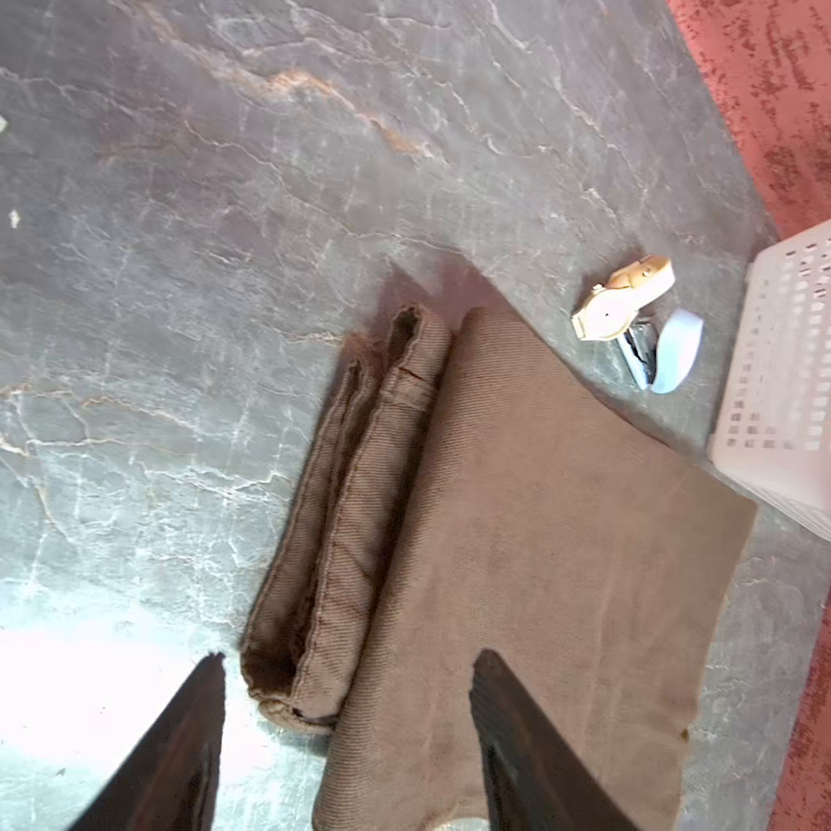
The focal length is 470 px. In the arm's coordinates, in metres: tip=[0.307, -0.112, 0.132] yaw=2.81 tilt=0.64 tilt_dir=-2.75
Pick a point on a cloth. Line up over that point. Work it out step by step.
Cloth: at (495, 521)
Where the gripper would land: (203, 523)
Gap right in the picture ≈ 0.133 m
Gap up in the picture ≈ -0.007 m
Picture right, in the arm's axes = (cos(yaw), sin(yaw)) = (cos(2.81), sin(2.81)) = (-0.946, 0.326)
Picture up, in the arm's axes = (-sin(yaw), cos(yaw)) = (-0.326, -0.946)
Move = gap right · picture right + gap up · picture up = 0.133 · (-0.946, 0.326) + (-0.007) · (-0.326, -0.946) = (-0.124, 0.050) m
Goal = tip + move = (0.307, -0.112) + (-0.124, 0.050) = (0.183, -0.062) m
Length of the move = √((-0.124)² + 0.050²) = 0.134 m
Already lined up (within 0.02 m)? 0.134 ≥ 0.02, so no
